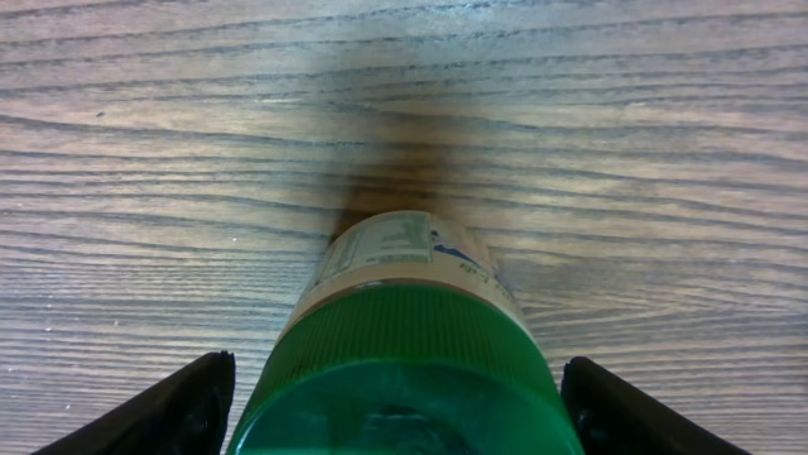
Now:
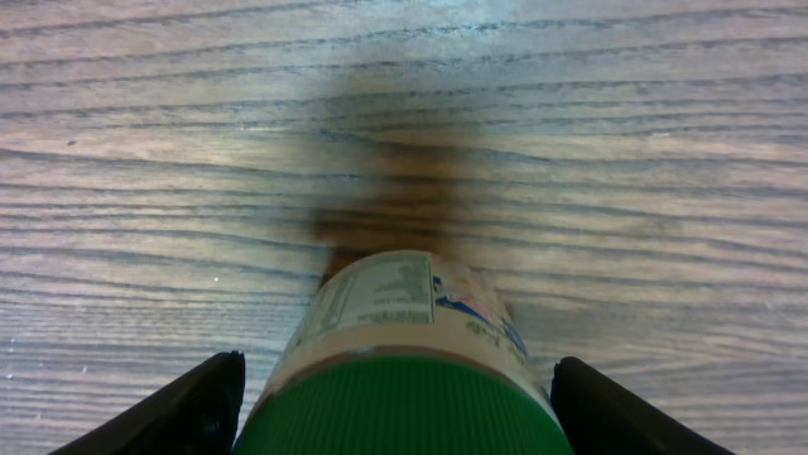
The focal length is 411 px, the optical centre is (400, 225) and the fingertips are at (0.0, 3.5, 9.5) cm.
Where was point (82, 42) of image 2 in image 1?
[108, 20]
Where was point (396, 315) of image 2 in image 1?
[399, 257]
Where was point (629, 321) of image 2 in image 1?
[607, 275]
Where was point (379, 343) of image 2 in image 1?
[385, 277]
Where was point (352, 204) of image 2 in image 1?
[359, 169]
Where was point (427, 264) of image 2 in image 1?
[426, 221]
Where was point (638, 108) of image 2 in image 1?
[617, 79]
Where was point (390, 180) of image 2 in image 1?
[393, 146]
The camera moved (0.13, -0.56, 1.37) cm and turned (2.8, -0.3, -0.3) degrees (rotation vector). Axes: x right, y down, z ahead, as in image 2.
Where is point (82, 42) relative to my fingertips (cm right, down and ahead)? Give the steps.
In image 1: (108, 20)
Lens distortion: small
Corrected for the turn = (108, 20) rotated by (-2.8, 0.3, 0.3) degrees = (119, 44)
Shift in x = 119 - 82 = 37 px
Pixels from centre = 119 - 400 = -281 px
Depth = (focal length * move right - pixels from centre * move ahead) / shift = (411 * 0.13 - (-281) * 1.37) / 37 = (53.43 - (-384.97)) / 37 = 438.4 / 37 = 11.8 cm
Right of the camera: about -9.3 cm
Down from the camera: about -5.3 cm
From the fingertips = (right, down, depth) - fingertips = (-9.3, -5.3, 11.8) - (0.0, 3.5, 9.5) = (-9.3, -8.8, 2.3) cm
Between the fingers? no
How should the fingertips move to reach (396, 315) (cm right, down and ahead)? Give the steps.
In image 1: (399, 257)
Lens distortion: small
Corrected for the turn = (399, 257) rotated by (-2.8, 0.3, 0.3) degrees = (401, 277)
Shift in y = 277 - 315 = -38 px
Pixels from centre = 277 - 225 = 52 px
Depth = (focal length * move down - pixels from centre * move ahead) / shift = (411 * (-0.56) - 52 * 1.37) / (-38) = (-230.16 - 71.24) / (-38) = -301.4 / (-38) = 7.9 cm
Right of the camera = (x - centre x) * depth / focal length = (396 - 400) * 7.9 / 411 = -0.1 cm
Down from the camera = (y - centre y) * depth / focal length = (315 - 225) * 7.9 / 411 = 1.7 cm
From the fingertips = (right, down, depth) - fingertips = (-0.1, 1.7, 7.9) - (0.0, 3.5, 9.5) = (-0.1, -1.8, -1.6) cm
Between the fingers? no
